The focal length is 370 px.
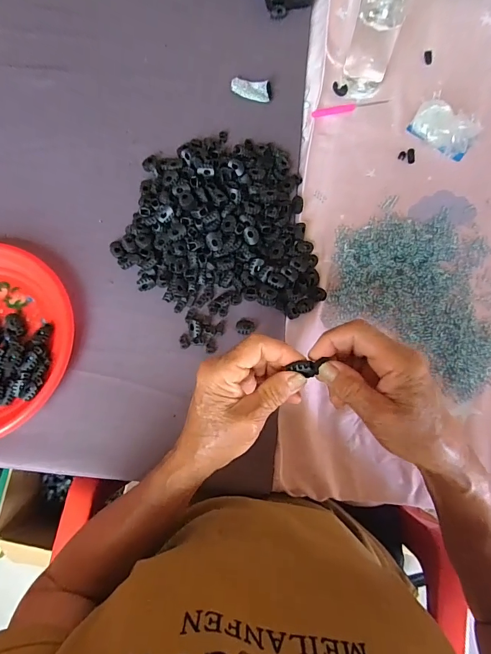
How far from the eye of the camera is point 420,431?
0.792ft

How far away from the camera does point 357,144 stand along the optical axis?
50.4 centimetres

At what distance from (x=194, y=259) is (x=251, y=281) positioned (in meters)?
0.070

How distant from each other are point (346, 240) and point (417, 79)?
0.295 metres

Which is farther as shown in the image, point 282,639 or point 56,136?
point 56,136

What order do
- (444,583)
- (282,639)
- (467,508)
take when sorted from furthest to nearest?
(444,583), (467,508), (282,639)

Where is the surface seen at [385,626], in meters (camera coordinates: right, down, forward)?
(0.086, 0.185, 0.227)

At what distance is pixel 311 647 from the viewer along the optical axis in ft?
0.681

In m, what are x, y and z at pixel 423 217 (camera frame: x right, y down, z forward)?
(0.231, -0.142, 0.475)

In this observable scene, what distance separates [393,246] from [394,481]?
271 mm

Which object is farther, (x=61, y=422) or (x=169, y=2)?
(x=169, y=2)

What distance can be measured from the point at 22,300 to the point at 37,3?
0.512m

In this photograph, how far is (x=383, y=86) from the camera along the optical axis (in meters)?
0.533

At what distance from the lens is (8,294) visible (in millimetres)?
445

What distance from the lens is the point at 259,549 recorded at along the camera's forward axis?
29.4 centimetres

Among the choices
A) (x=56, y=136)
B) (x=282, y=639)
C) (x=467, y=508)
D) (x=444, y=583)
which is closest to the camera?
(x=282, y=639)

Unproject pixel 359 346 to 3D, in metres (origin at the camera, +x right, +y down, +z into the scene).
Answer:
(0.080, 0.013, 0.258)

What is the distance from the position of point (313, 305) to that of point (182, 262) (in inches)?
6.47

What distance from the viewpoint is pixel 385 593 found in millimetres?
254

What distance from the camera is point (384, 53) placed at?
47.9 cm

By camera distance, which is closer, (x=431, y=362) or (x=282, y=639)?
(x=282, y=639)

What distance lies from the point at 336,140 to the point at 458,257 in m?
0.224

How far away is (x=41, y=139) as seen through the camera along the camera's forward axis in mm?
505
